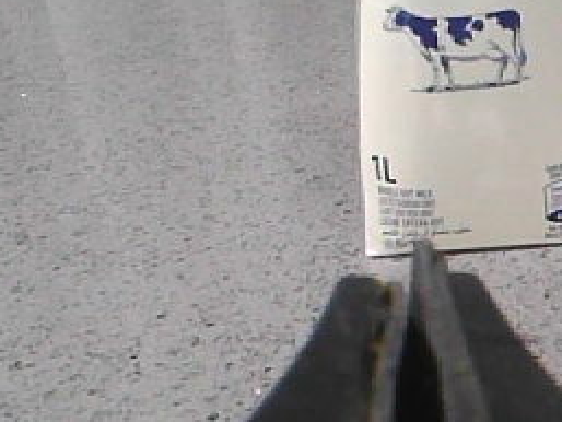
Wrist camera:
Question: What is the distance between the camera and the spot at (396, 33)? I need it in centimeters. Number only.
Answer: 28.9

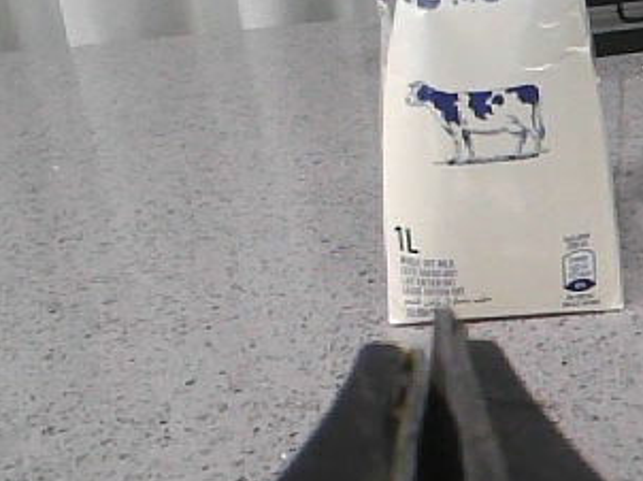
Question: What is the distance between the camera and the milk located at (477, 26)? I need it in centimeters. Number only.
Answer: 27.5

